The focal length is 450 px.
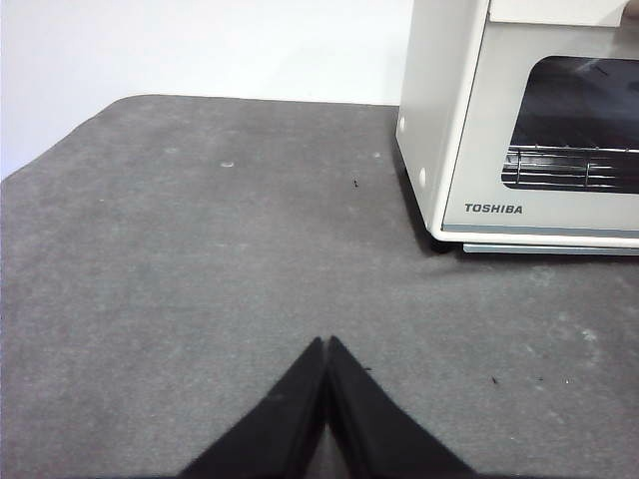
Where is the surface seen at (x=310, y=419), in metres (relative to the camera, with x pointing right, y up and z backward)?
(-0.004, -0.036, -0.092)

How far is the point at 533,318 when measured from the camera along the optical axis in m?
0.317

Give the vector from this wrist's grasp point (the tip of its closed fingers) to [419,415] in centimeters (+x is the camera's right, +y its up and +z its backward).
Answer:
(5.0, -6.7, -12.6)

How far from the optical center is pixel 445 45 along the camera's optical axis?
12.31 inches

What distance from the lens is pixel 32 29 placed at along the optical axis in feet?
2.170

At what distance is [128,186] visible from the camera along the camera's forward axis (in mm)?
464

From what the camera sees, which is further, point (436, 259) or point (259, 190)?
point (259, 190)

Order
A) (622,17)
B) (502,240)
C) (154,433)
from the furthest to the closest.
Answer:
(502,240) → (622,17) → (154,433)

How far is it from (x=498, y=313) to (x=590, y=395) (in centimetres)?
7.5

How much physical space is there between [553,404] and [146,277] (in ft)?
0.931

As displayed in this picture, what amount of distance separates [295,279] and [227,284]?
0.166ft

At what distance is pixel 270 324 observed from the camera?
30.4 centimetres

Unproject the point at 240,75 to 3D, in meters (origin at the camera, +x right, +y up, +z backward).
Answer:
(-0.135, 0.256, -0.703)

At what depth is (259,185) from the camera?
0.475 meters

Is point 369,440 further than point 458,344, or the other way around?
point 458,344

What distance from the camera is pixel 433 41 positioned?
0.346m

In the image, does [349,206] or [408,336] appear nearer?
[408,336]

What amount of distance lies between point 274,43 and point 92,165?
0.328m

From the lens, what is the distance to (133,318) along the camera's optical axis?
0.998 feet

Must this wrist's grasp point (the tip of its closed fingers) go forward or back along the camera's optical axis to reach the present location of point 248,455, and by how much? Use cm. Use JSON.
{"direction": "back", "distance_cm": 5.2}

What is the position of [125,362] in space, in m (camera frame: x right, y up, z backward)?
(-0.121, -0.074, -0.273)

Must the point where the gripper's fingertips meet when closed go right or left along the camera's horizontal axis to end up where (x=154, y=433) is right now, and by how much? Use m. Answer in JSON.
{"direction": "left", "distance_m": 0.090}

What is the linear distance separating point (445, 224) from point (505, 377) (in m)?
0.117

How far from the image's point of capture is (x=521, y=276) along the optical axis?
0.356 metres

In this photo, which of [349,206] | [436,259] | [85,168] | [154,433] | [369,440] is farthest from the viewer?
[85,168]

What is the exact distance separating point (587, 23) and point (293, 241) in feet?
0.829

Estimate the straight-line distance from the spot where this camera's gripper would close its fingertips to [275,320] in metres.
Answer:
0.189
